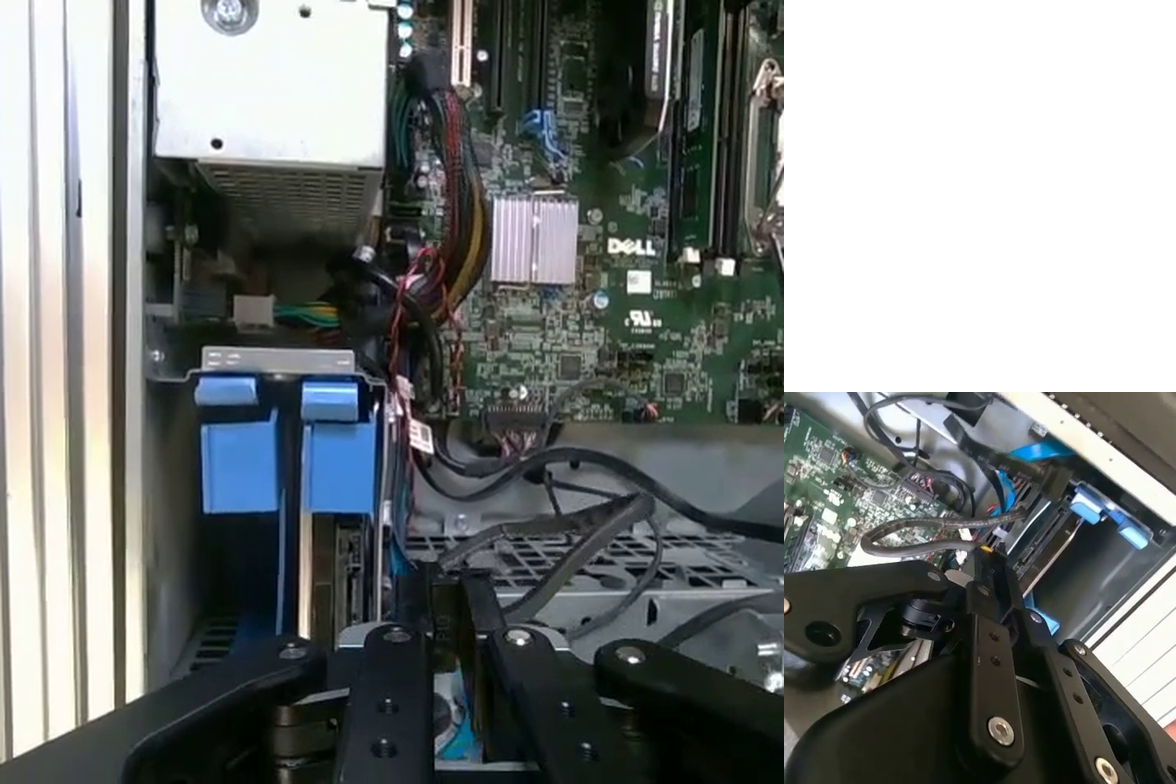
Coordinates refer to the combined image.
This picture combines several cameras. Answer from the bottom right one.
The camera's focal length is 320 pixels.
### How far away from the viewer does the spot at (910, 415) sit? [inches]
11.4 inches

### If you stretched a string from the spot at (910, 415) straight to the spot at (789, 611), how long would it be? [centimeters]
27.1 centimeters

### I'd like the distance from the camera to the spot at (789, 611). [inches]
2.8 inches

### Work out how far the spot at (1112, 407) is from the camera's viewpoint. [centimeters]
13.6 centimeters

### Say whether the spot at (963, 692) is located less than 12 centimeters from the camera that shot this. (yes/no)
yes

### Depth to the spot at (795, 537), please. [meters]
0.327 meters

